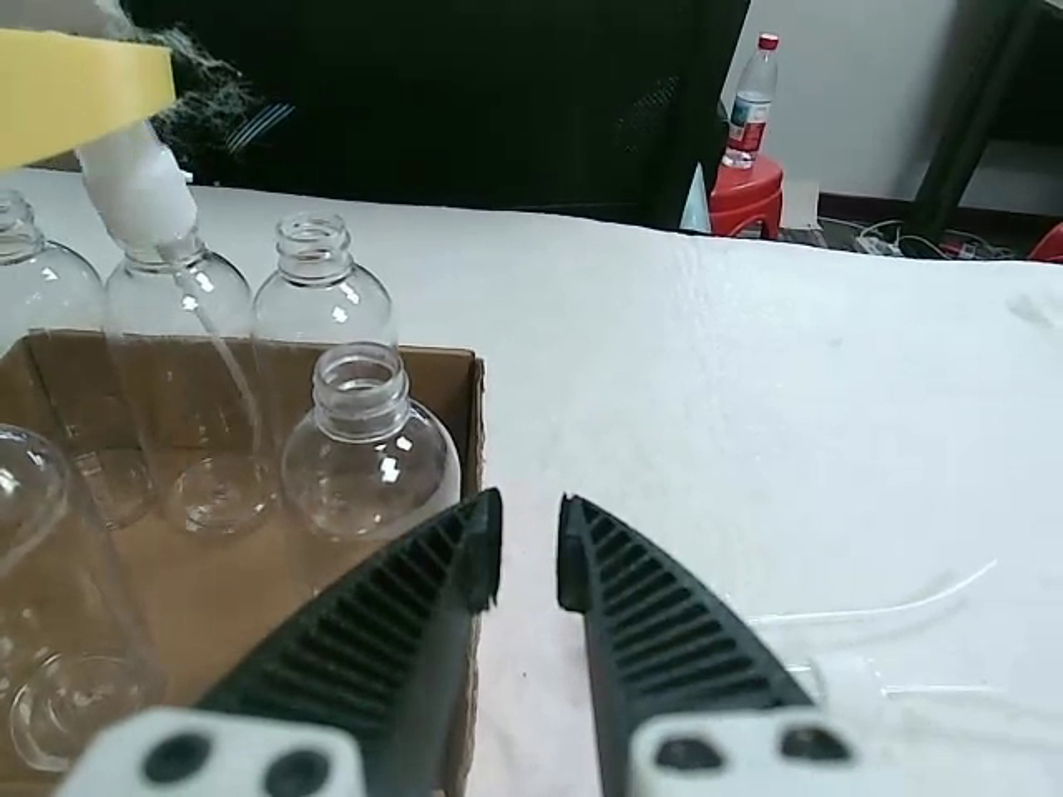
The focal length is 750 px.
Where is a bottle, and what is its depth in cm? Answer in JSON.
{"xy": [371, 465], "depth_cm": 15.4}
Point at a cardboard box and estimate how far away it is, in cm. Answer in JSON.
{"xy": [235, 588], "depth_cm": 23.8}
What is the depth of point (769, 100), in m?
1.264
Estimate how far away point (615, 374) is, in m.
0.342
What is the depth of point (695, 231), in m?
0.699
